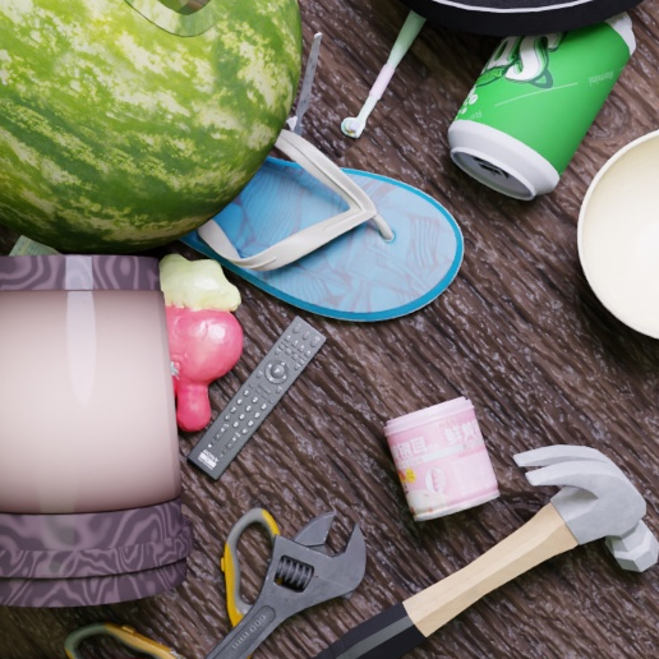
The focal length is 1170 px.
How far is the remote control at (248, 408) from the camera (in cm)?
90.1
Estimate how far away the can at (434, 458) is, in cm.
85.5
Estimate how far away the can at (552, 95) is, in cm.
84.7
